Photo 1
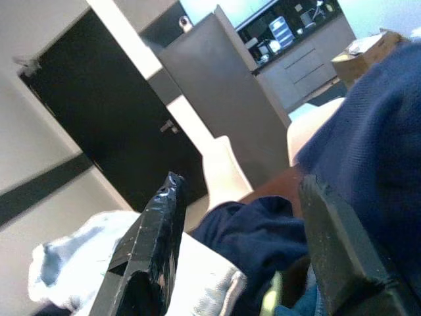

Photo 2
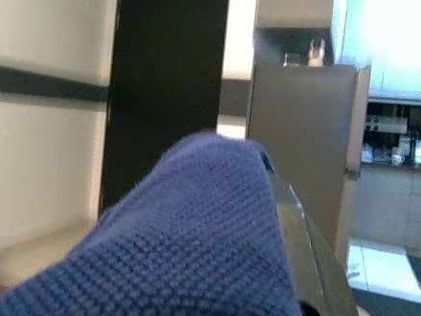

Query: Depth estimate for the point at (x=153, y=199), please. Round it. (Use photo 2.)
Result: The range from the camera to the point at (x=153, y=199) is 7 centimetres.
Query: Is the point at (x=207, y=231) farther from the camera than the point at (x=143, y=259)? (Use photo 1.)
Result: Yes.
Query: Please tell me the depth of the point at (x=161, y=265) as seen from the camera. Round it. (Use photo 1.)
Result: The distance between the lens and the point at (x=161, y=265) is 7 centimetres.
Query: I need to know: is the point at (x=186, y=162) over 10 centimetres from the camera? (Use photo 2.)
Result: No.
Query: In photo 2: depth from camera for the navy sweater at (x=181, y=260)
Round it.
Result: The camera sees the navy sweater at (x=181, y=260) at a depth of 6 centimetres.
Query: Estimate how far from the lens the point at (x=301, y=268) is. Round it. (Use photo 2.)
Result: The estimated depth of the point at (x=301, y=268) from the camera is 7 centimetres.
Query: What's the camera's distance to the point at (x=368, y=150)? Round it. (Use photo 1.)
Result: From the look of it, the point at (x=368, y=150) is 10 centimetres from the camera.
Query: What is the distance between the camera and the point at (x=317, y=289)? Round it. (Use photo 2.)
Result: Looking through the camera, the point at (x=317, y=289) is about 7 centimetres away.
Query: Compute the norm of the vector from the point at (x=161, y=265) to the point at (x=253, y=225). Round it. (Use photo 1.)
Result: The direct distance between the point at (x=161, y=265) and the point at (x=253, y=225) works out to 24 centimetres.
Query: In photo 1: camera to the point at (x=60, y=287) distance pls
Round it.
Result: The scene depth at the point at (x=60, y=287) is 33 centimetres.
